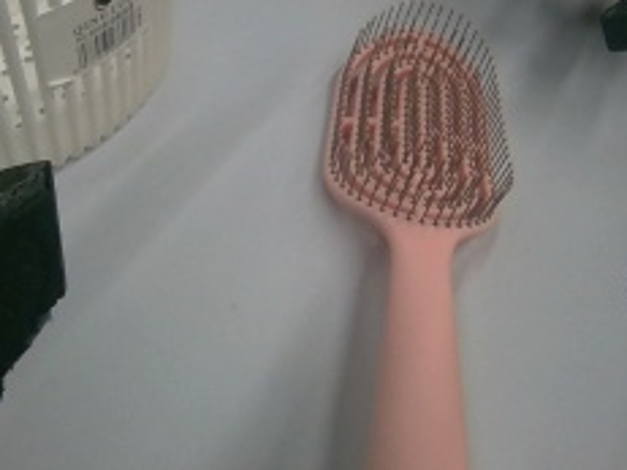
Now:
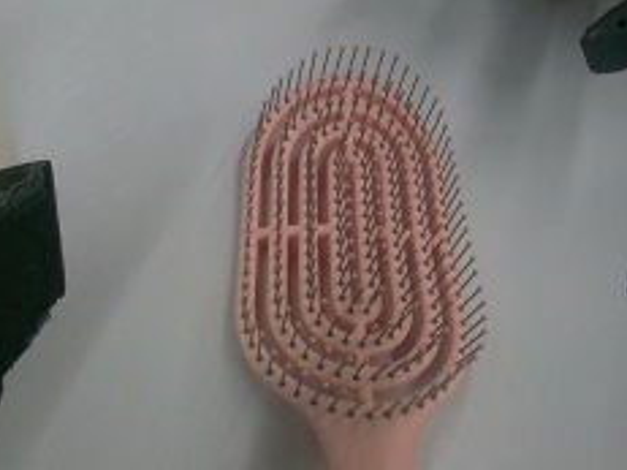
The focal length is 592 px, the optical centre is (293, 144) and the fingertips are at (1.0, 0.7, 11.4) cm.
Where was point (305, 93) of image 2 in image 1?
[388, 38]
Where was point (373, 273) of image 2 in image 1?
[430, 153]
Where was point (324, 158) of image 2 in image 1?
[398, 81]
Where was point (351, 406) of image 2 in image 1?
[409, 215]
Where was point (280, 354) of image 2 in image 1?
[357, 185]
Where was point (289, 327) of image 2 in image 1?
[364, 172]
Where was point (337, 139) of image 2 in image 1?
[409, 70]
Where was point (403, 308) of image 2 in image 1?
[450, 176]
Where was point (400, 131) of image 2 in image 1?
[457, 73]
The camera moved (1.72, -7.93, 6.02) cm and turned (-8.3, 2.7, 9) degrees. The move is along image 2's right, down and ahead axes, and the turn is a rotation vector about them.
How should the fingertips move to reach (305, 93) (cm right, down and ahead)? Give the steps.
Match in image 1: (388, 38)
Lens distortion: small
Without the rotation = (388, 38) rotated by (8.3, -2.7, -9) degrees = (338, -64)
Disparity in y = -64 - 93 = -157 px
Pixels from centre = -64 - 144 = -208 px
Depth = (focal length × move down - pixels from centre × move ahead) / disparity = (592 × (-7.93) - (-208) × 6.02) / (-157) = (-4694.56 - (-1252.16)) / (-157) = -3442.4 / (-157) = 21.9 cm
Right of the camera = (x - centre x) × depth / focal length = (305 - 293) × 21.9 / 592 = 0.4 cm
Down from the camera = (y - centre y) × depth / focal length = (93 - 144) × 21.9 / 592 = -1.9 cm
Offset = (right, down, depth) - fingertips = (0.4, -1.9, 21.9) - (1.0, 0.7, 11.4) = (-0.6, -2.6, 10.5) cm
Would closing now pinch that exact spot? no
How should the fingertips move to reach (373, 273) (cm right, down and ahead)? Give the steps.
Match in image 1: (430, 153)
Lens distortion: small
Without the rotation = (430, 153) rotated by (8.3, -2.7, -9) degrees = (395, 48)
Disparity in y = 48 - 273 = -225 px
Pixels from centre = 48 - 144 = -96 px
Depth = (focal length × move down - pixels from centre × move ahead) / disparity = (592 × (-7.93) - (-96) × 6.02) / (-225) = (-4694.56 - (-577.92)) / (-225) = -4116.64 / (-225) = 18.3 cm
Right of the camera = (x - centre x) × depth / focal length = (373 - 293) × 18.3 / 592 = 2.5 cm
Down from the camera = (y - centre y) × depth / focal length = (273 - 144) × 18.3 / 592 = 4.0 cm
Offset = (right, down, depth) - fingertips = (2.5, 4.0, 18.3) - (1.0, 0.7, 11.4) = (1.5, 3.3, 6.9) cm
Would closing now pinch that exact spot? no
